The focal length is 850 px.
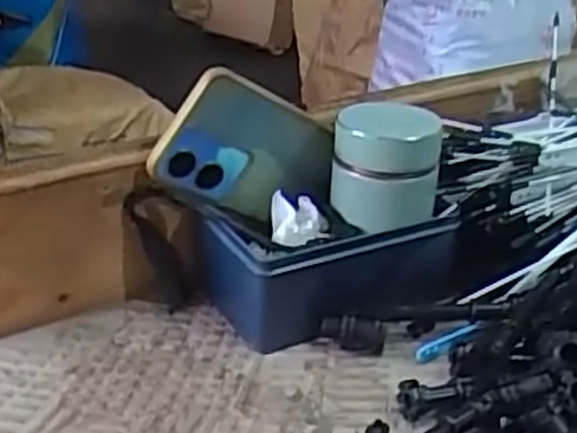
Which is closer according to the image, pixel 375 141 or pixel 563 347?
pixel 563 347

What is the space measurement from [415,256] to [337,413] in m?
0.129

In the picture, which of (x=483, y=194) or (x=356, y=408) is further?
(x=483, y=194)

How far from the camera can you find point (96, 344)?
499 mm

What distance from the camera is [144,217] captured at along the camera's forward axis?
0.523 meters

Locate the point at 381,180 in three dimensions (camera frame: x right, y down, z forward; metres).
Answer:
(0.055, -0.021, 0.508)

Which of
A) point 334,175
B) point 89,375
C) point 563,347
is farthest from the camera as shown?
point 334,175

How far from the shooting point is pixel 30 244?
485 mm

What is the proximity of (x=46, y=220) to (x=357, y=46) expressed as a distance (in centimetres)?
242.2

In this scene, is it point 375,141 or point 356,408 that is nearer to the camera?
point 356,408

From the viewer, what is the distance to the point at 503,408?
0.436 m

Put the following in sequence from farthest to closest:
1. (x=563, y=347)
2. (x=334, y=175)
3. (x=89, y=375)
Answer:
(x=334, y=175)
(x=89, y=375)
(x=563, y=347)

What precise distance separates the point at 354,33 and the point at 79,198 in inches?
93.12

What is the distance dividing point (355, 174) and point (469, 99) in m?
0.184

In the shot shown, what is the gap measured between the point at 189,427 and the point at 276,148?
7.64 inches

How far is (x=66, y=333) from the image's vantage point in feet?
1.661

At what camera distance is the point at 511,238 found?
1.753 ft

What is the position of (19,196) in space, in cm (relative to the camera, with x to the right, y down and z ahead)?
(-14.7, -1.1, 47.0)

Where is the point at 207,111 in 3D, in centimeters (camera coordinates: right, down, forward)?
(-4.8, -6.2, 51.1)

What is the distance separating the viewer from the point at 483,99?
65.5 cm

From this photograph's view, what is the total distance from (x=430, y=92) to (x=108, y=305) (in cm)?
27.8

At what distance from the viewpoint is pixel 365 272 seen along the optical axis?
539 mm

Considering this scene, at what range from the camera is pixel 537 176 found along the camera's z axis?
1.772 feet
